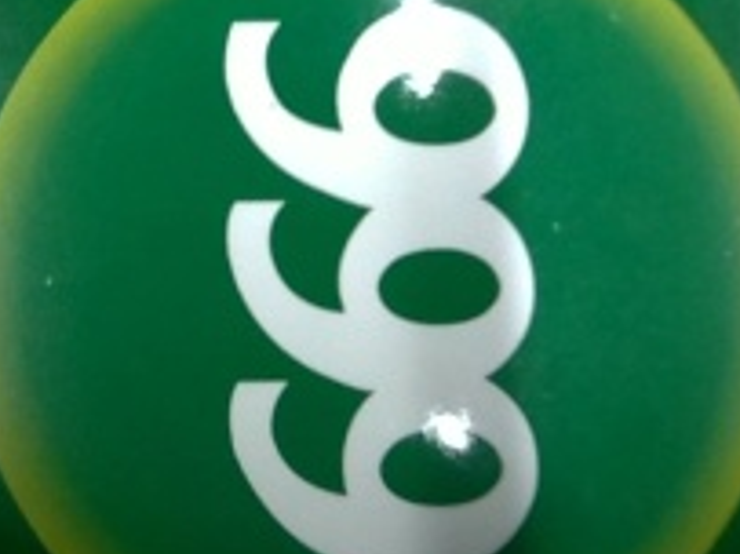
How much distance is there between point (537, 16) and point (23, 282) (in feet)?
0.15

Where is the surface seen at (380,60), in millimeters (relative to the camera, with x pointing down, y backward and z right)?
(-18, -64, 1)

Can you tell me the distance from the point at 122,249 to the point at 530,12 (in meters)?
0.04

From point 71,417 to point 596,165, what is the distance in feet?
0.15

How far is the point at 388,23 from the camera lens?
0.06m

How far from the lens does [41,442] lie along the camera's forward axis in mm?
61

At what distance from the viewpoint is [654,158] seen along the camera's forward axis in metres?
0.07

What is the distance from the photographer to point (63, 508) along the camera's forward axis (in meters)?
0.06

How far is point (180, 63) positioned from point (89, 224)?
0.01 m

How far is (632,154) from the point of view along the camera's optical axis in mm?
66

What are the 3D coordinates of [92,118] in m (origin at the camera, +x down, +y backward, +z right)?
(-0.013, -0.061, -0.022)

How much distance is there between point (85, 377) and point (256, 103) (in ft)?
0.09

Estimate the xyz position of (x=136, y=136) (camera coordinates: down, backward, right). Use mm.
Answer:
(-11, -62, -19)

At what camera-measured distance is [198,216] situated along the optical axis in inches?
2.47

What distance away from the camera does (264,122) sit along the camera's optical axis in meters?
0.06

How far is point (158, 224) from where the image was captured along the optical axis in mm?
62

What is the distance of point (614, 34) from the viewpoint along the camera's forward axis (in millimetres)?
66
